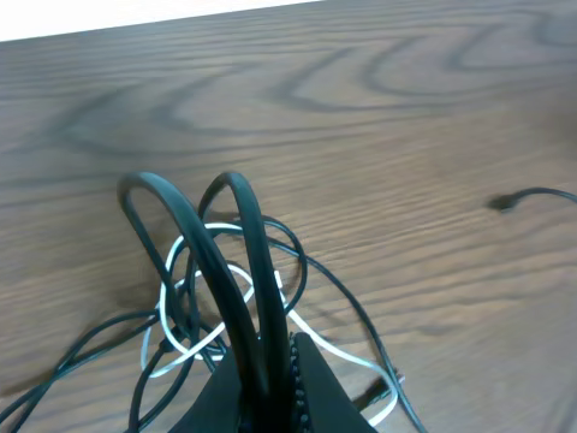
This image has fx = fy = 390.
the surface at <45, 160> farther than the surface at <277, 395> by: 22.3 centimeters.
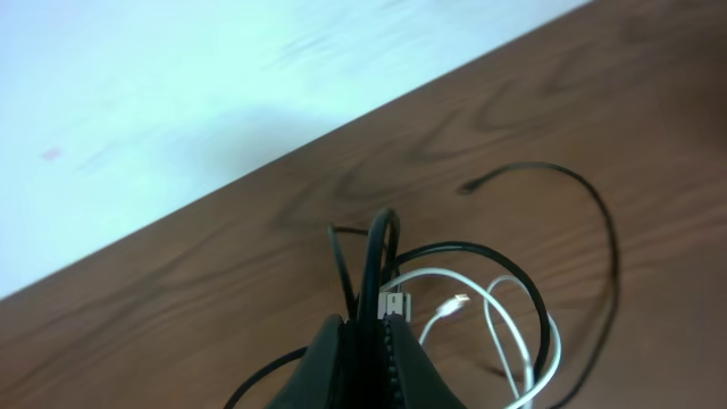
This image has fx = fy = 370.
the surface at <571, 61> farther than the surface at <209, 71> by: 10.9 centimeters.
